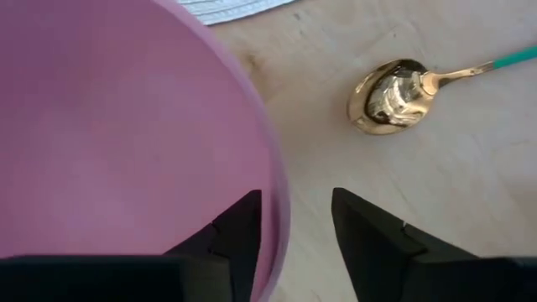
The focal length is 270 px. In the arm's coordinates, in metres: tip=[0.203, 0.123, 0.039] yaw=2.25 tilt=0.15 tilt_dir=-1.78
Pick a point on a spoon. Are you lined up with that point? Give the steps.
Spoon: at (394, 91)
Going straight down, the gripper lands at: (296, 163)
Offset right in the image: about 0.050 m
Offset up in the image: about 0.042 m
Image right, in the arm's axes = (cos(yaw), sin(yaw)) = (cos(2.25), sin(2.25)) = (-0.628, 0.778)
Image up, in the arm's axes = (-sin(yaw), cos(yaw)) = (-0.778, -0.628)
Move = offset right * image right + offset up * image up = 0.050 * (-0.628, 0.778) + 0.042 * (-0.778, -0.628) = (-0.064, 0.013) m
Goal = tip + move = (0.203, 0.123) + (-0.064, 0.013) = (0.139, 0.136) m
Distance to move = sqrt((-0.064)^2 + 0.013^2) = 0.065 m
Lined up (within 0.02 m)? 0.065 >= 0.02, so no
